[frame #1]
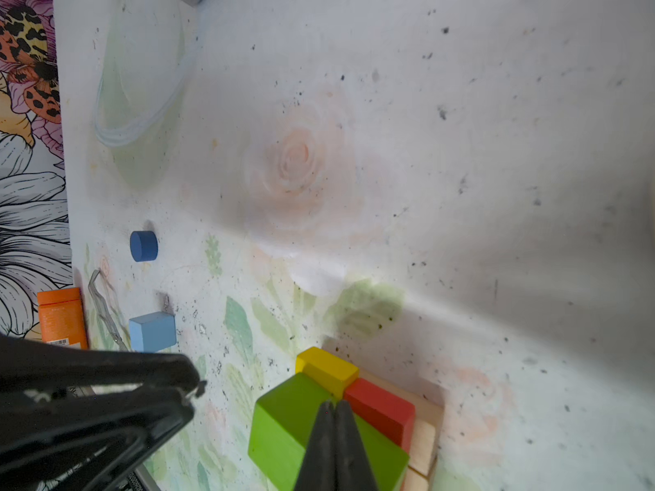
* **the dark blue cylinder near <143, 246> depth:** 0.29m
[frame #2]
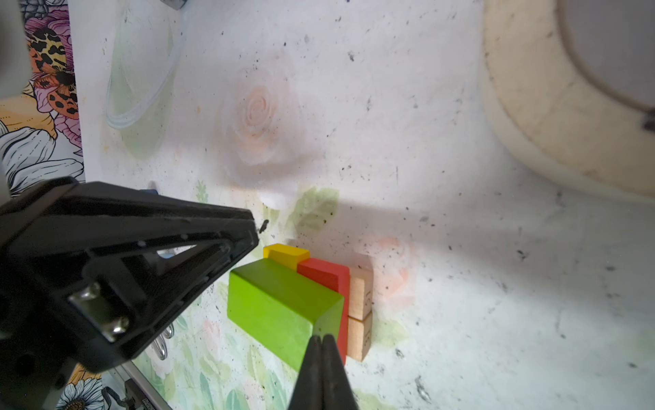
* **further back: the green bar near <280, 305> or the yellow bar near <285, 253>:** The yellow bar
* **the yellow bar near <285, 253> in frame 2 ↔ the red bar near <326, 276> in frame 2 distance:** 0.03m
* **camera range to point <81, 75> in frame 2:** 0.43m
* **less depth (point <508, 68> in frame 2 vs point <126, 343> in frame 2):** Point <508, 68> in frame 2
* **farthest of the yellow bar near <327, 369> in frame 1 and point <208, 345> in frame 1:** Point <208, 345> in frame 1
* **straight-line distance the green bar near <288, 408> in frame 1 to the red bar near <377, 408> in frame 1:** 0.04m
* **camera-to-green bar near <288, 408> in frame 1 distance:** 0.12m
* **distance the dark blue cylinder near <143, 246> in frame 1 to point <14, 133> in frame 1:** 0.40m
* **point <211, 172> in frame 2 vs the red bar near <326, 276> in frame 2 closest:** The red bar near <326, 276> in frame 2
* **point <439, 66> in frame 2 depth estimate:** 0.12m
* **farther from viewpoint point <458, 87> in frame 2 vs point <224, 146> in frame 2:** Point <224, 146> in frame 2
